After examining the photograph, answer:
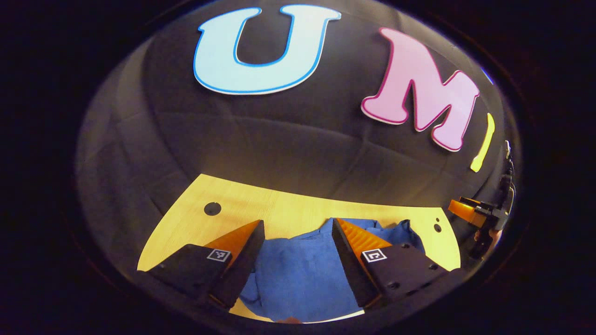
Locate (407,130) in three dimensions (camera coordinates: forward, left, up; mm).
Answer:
(284, -271, 112)

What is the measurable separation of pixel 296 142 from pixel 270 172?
0.138 metres

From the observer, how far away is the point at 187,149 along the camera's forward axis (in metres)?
0.405

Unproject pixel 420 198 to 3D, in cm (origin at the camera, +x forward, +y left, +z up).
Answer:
(43.6, -48.9, -12.5)

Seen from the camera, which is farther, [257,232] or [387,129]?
[387,129]

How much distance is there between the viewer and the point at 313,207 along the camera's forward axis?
0.450 meters

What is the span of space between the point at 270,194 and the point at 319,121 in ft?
0.981

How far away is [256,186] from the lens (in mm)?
488

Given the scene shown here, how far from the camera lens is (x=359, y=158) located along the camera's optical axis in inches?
14.26

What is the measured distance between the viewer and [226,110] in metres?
0.308

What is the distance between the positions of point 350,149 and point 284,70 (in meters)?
0.256

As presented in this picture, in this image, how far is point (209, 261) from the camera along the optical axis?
0.200 feet

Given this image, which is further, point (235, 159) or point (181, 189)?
point (181, 189)

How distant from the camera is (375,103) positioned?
25.3 centimetres

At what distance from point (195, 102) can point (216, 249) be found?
41.0 centimetres

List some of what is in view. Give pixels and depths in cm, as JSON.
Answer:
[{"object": "yellow wooden table", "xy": [284, 209], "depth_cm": 42.9}, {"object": "blue garment", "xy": [298, 276], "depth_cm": 23.9}]

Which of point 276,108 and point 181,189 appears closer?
point 276,108

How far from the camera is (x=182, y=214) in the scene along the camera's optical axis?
0.336 metres
